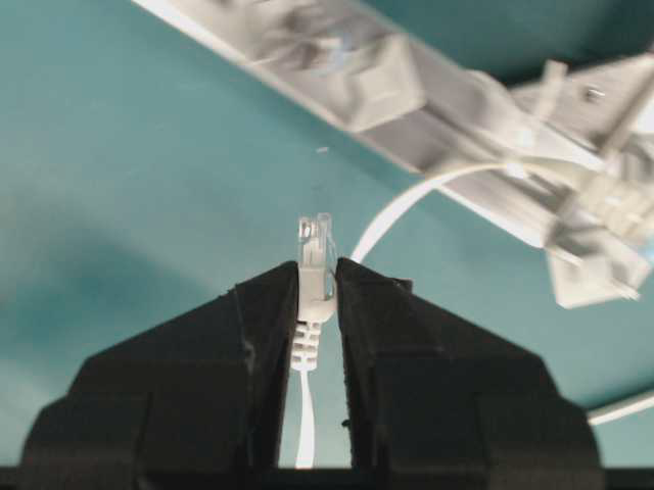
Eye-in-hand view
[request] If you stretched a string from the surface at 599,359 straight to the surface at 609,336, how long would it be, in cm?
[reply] 0.9 centimeters
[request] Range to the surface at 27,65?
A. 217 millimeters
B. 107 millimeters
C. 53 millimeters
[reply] A
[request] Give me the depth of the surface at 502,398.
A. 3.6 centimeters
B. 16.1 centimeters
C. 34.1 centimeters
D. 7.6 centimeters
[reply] D
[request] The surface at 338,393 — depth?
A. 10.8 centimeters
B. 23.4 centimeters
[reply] B
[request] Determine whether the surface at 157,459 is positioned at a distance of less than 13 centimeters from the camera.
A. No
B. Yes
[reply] B
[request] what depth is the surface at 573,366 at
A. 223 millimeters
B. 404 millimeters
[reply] A
